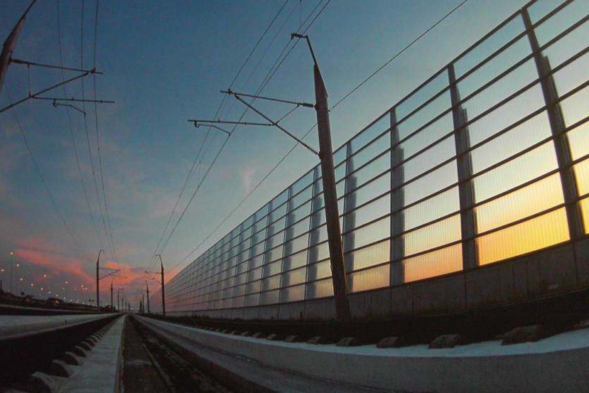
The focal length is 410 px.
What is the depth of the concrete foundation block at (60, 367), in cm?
385.9
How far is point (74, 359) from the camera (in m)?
4.812
